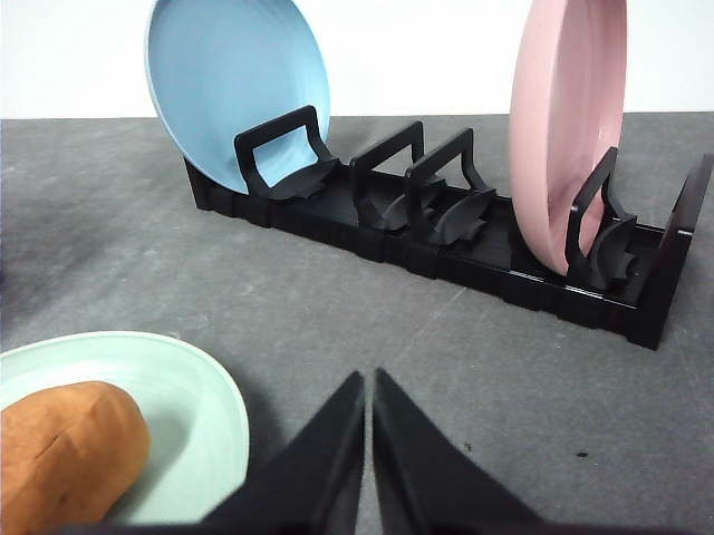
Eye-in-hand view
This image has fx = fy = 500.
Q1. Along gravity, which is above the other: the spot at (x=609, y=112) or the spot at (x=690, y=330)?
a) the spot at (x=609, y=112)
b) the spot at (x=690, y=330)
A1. a) the spot at (x=609, y=112)

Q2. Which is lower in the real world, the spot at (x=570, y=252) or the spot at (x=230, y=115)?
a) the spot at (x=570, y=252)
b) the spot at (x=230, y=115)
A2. a) the spot at (x=570, y=252)

